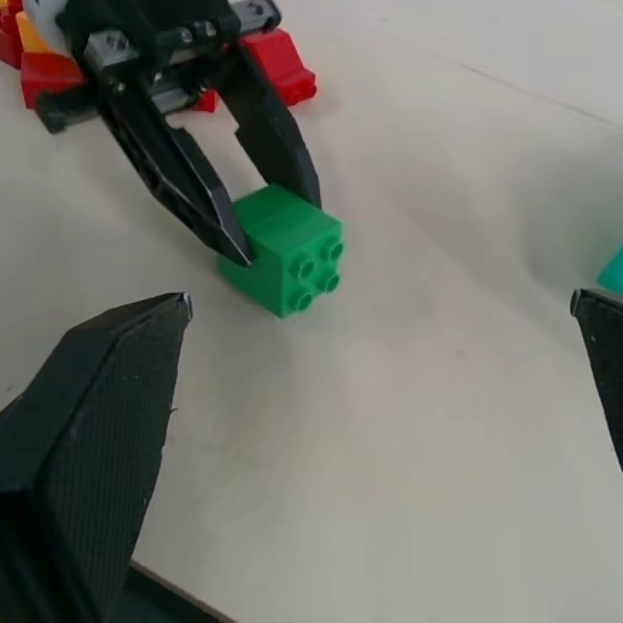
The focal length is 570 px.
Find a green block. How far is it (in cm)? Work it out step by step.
Pixel: (295, 238)
Endpoints: (253, 298), (310, 207)
Size in pixels = sqrt((310 - 253)^2 + (298 - 207)^2) = 107 px
True size: about 4.2 cm
Depth = focal length * true size / size in pixels = 570 * 4.2 / 107 = 22.4 cm
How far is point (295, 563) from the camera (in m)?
0.164
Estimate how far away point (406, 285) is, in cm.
24.8
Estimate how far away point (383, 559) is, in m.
0.170
